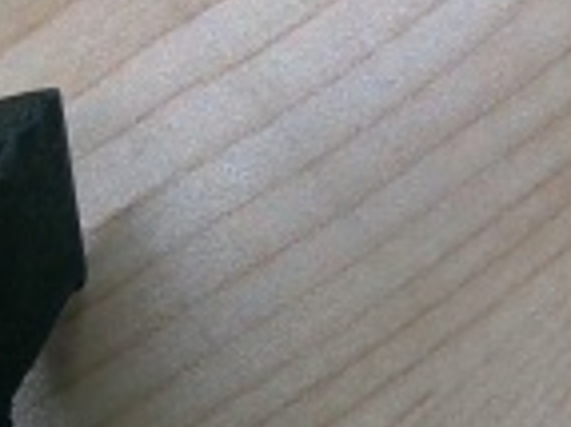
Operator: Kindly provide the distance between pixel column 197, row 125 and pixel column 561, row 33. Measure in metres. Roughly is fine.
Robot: around 0.05 metres
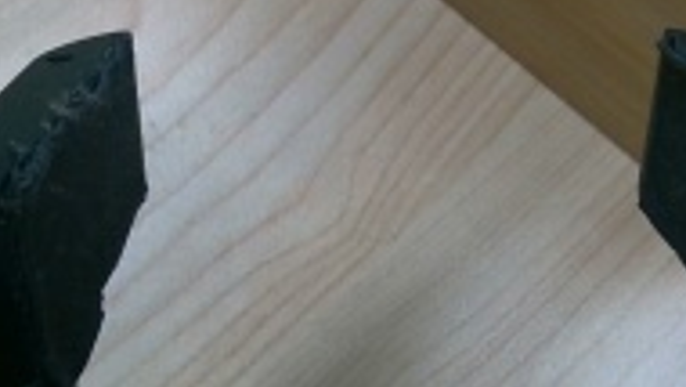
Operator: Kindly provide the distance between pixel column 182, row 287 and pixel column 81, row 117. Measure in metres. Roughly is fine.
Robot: around 0.07 metres
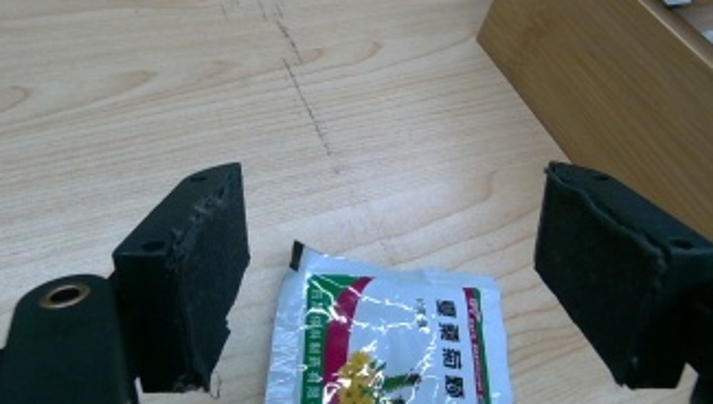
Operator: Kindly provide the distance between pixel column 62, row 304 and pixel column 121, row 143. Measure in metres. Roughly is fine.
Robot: around 0.14 metres
